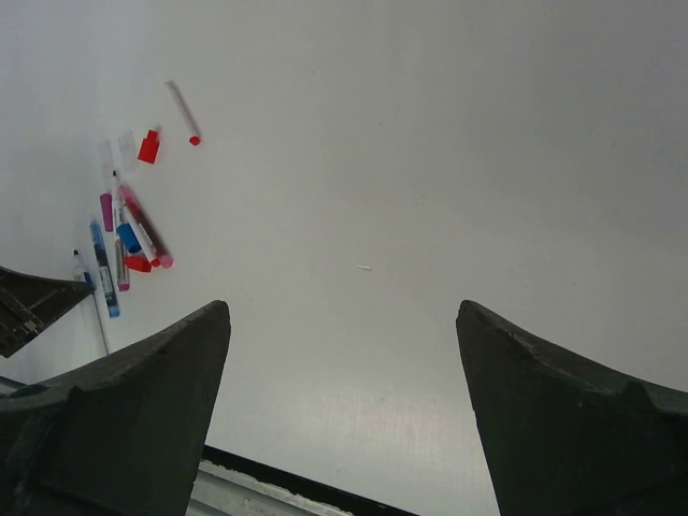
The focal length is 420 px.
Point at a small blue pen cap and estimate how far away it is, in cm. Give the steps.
Position in the image: (125, 231)
Opposite edges: (121, 225), (135, 253)
Span in pixels = √((135 - 121)² + (253 - 225)²) = 31 px
Real span ≈ 3.4 cm
Distance = focal length × real span / span in pixels = 420 × 3.4 / 31 = 46.1 cm
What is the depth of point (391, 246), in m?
0.322
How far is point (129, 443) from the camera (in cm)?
7.9
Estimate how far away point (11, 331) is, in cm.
37.6
